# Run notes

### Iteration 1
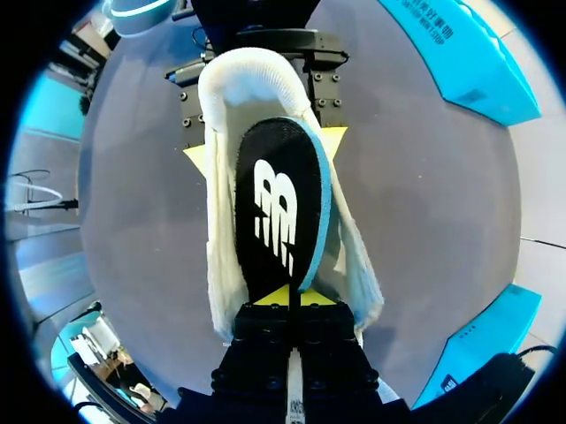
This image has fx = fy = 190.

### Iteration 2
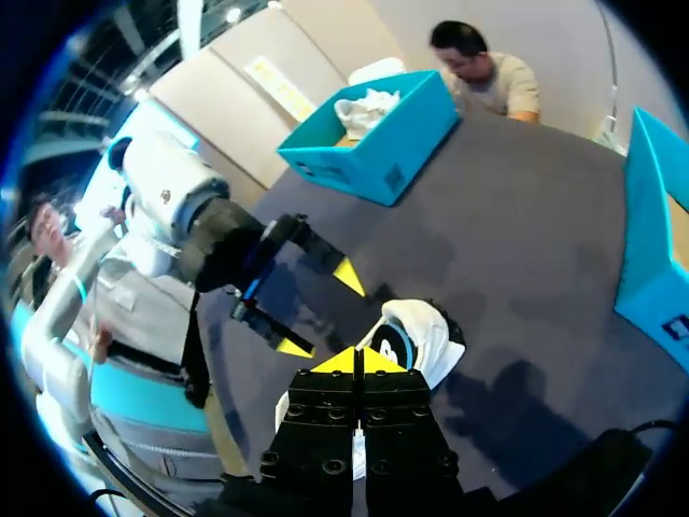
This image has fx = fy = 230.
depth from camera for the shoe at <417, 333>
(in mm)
The range from the camera to the shoe at <417, 333> is 182 mm.
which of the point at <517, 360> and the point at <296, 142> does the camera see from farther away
Seen from the camera, of the point at <517, 360> and the point at <296, 142> the further one is the point at <296, 142>.
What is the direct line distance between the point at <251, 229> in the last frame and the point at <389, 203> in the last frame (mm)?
As the crow flies, the point at <251, 229> in the last frame to the point at <389, 203> in the last frame is 280 mm.
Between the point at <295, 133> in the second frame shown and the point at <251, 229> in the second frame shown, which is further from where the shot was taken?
Of the point at <251, 229> in the second frame shown and the point at <295, 133> in the second frame shown, the one farther from the camera is the point at <295, 133> in the second frame shown.
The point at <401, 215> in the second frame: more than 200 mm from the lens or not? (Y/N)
Y
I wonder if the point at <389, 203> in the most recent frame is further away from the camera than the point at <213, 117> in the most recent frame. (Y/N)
N
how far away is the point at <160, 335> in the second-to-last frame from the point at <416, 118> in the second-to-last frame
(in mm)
The estimated distance from the point at <160, 335> in the second-to-last frame to the point at <416, 118> in the second-to-last frame is 460 mm.
